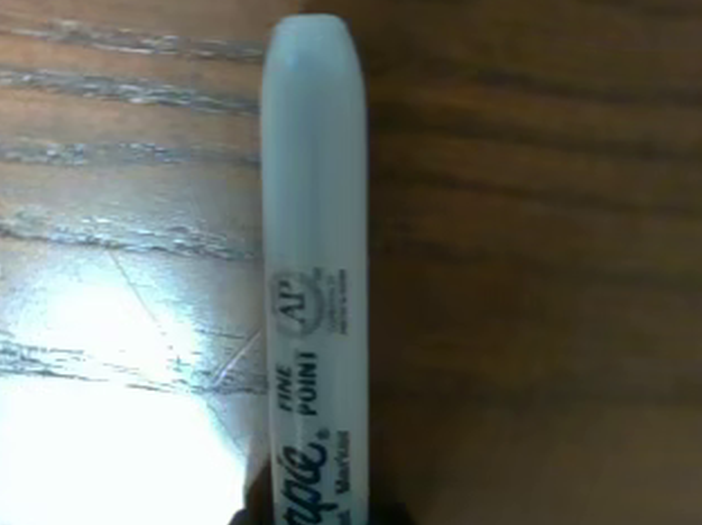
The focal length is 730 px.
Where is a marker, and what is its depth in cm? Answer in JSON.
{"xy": [312, 95], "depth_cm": 7.3}
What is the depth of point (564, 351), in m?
0.087
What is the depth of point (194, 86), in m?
0.080
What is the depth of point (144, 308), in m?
0.089
